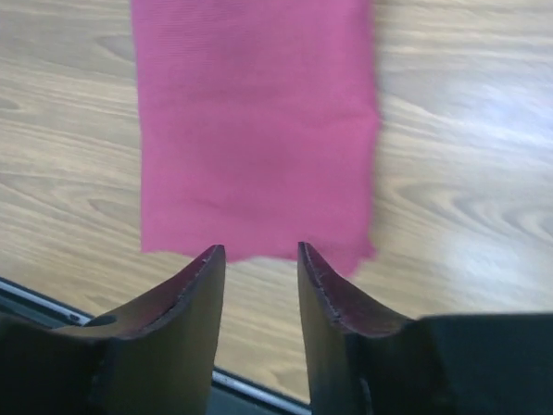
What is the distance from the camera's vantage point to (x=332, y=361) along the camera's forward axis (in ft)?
0.217

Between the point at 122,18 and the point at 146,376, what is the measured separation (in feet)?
0.985

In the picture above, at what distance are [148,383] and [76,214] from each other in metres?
0.314

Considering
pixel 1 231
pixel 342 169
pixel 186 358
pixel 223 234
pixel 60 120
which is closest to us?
pixel 186 358

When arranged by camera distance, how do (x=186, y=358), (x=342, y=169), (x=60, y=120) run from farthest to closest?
1. (x=60, y=120)
2. (x=342, y=169)
3. (x=186, y=358)

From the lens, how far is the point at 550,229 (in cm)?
22.4

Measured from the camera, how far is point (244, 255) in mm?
288

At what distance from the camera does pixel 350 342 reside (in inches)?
1.97

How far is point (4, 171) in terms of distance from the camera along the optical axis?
1.138 ft

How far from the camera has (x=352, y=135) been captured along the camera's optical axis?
9.77 inches

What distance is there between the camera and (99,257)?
33.2 centimetres

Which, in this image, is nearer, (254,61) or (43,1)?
(254,61)

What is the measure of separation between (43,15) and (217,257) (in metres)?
0.305

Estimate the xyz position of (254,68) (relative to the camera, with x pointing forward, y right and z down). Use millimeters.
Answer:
(259, -16, -99)

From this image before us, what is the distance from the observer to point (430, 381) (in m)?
0.033

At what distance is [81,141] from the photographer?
314mm

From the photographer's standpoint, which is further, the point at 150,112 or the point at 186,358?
the point at 150,112

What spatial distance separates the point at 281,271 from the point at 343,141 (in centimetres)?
10.8

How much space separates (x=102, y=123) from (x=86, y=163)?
0.129ft

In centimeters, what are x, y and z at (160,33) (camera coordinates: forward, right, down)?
(27.5, -8.8, -13.2)

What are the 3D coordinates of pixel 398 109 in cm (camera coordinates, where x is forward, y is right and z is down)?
(23.7, 7.9, -6.3)

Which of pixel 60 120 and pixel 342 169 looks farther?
pixel 60 120

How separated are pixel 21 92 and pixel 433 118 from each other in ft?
1.133
